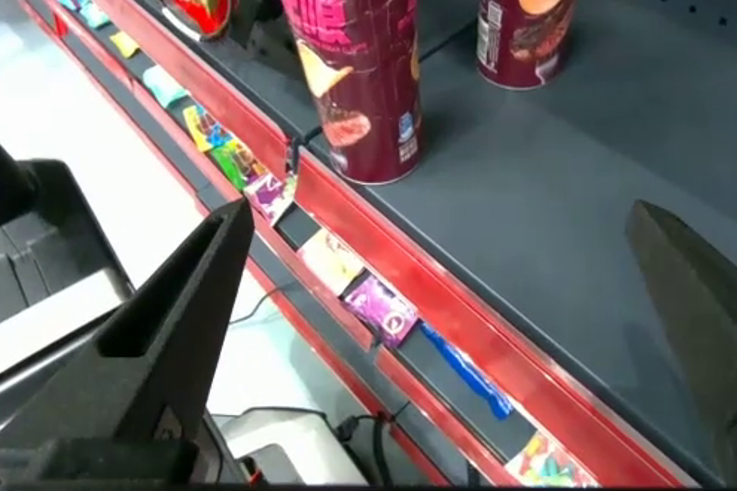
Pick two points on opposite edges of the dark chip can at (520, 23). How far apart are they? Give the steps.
Physical size ≈ 6.0 cm
Edges: (478, 20), (568, 28)
Size in the image = sqrt((568 - 478)^2 + (28 - 20)^2) = 90 px
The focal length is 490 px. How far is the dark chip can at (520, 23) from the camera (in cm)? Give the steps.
Depth = focal length * physical size / size in the image = 490 * 6.0 / 90 = 32.7 cm
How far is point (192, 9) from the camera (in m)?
0.450
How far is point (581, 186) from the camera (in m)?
0.311
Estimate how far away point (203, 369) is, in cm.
9.5
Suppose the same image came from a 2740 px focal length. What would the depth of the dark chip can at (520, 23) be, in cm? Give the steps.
Depth = focal length * physical size / size in the image = 2740 * 6.0 / 90 = 182.7 cm
